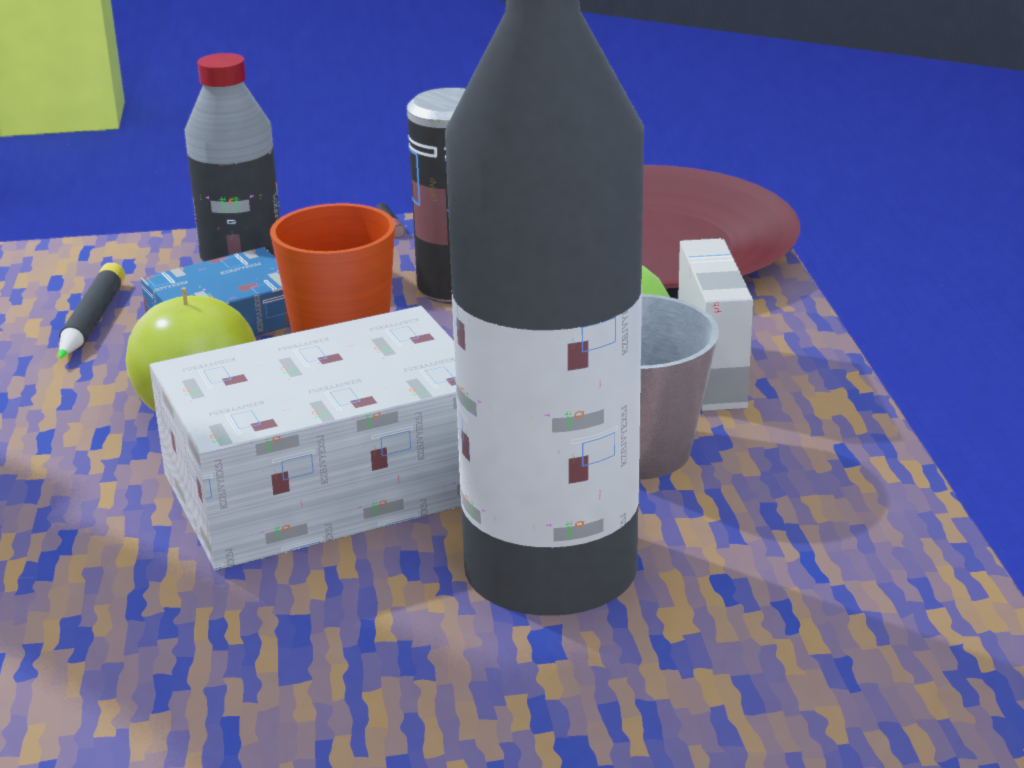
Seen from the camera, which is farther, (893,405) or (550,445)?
(893,405)

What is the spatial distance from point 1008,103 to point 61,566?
3609 mm

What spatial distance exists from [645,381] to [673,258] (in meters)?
0.301

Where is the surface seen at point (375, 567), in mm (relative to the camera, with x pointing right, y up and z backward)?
(-69, -93, -867)

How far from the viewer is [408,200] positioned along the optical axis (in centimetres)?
365.6

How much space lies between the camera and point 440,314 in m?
1.119

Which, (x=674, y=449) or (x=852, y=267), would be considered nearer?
(x=674, y=449)

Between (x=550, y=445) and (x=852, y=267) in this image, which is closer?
(x=550, y=445)

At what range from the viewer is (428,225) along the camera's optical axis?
110.5cm

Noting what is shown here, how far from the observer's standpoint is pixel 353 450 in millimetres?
869

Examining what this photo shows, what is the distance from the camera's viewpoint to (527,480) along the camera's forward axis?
792 mm

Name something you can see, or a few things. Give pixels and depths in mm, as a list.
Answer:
- bottle (230, 162): 1118 mm
- cup (334, 274): 974 mm

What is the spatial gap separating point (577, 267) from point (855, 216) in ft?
9.456

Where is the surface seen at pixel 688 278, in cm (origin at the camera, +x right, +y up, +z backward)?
(10.5, 6.3, -101.7)

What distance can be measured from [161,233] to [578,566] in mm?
554

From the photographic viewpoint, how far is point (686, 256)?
3.345 feet

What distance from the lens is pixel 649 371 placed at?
88.8 centimetres

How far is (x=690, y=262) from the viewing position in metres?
1.011
